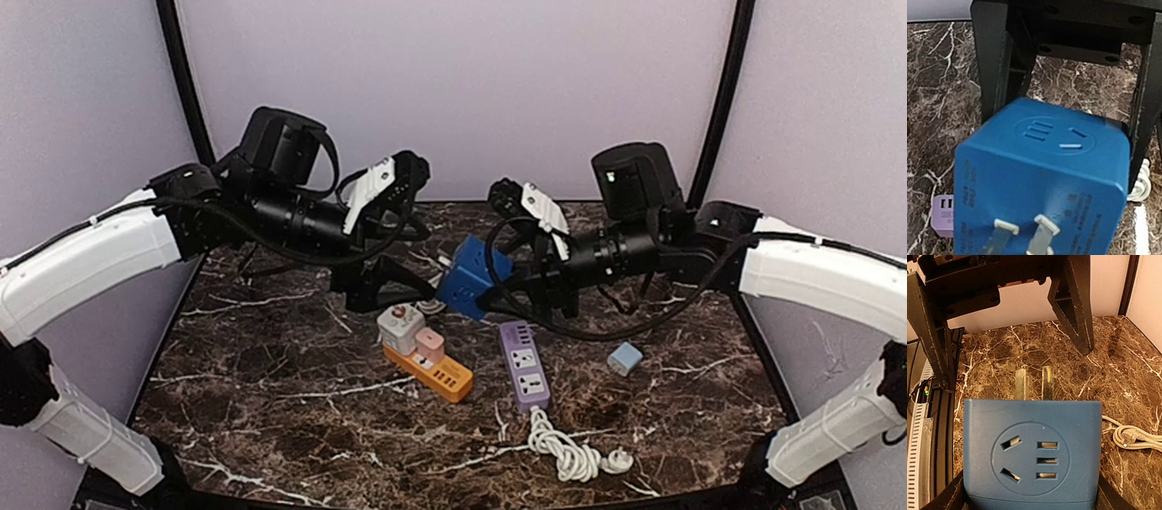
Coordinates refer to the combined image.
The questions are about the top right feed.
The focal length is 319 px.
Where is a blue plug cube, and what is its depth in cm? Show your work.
Position in the image: (1041, 193)
Opposite edges: (954, 168), (1120, 219)
Span in pixels = sqrt((1120 - 954)^2 + (219 - 168)^2) = 174 px
Real span: about 5.9 cm
Distance = focal length * real span / span in pixels = 319 * 5.9 / 174 = 10.8 cm
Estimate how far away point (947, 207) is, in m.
0.39
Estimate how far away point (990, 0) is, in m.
0.14
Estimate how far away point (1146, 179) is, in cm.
39.3
